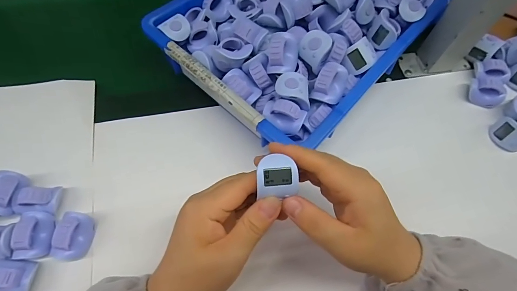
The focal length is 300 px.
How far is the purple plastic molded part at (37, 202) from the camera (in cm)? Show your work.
Opposite edges: (12, 199), (60, 200)
Real span ~ 4.7 cm
Span in the image = sqrt((60 - 12)**2 + (200 - 199)**2) = 48 px
Depth = focal length * real span / span in the image = 300 * 4.7 / 48 = 29.4 cm
